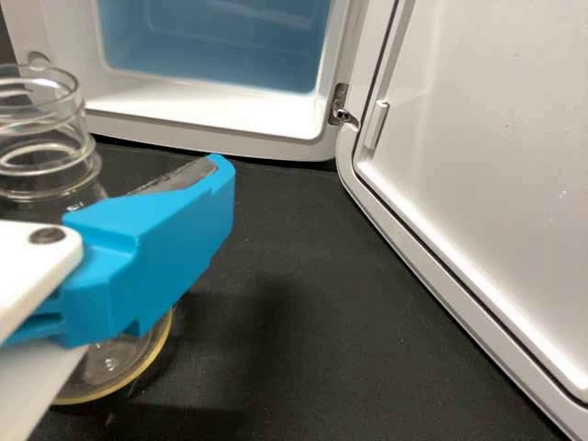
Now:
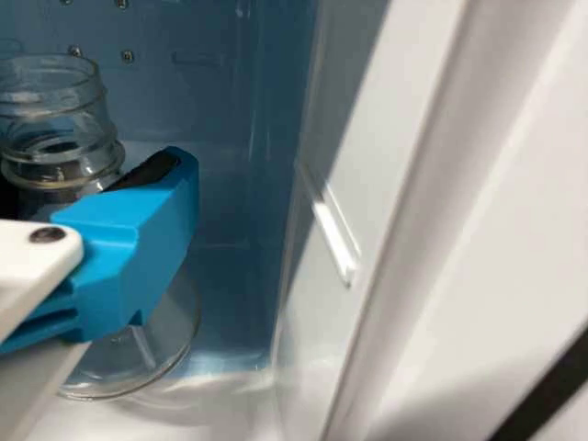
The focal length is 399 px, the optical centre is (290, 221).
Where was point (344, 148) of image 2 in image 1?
out of view
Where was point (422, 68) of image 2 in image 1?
out of view
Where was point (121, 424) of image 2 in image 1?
[221, 97]
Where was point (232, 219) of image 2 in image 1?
[300, 29]
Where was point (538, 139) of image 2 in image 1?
out of view
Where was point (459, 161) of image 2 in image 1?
out of view
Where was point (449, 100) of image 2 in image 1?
out of view
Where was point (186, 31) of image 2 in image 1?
out of view
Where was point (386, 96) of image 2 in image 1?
out of view
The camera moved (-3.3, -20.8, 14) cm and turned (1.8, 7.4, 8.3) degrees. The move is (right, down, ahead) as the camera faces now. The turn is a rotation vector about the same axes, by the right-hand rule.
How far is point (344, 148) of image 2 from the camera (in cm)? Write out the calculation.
Same point in image 1: out of view, so can't triangulate
Depth ~ 12.5 cm
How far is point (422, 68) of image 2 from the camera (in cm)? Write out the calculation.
Same point in image 1: out of view, so can't triangulate
Depth ~ 8.3 cm
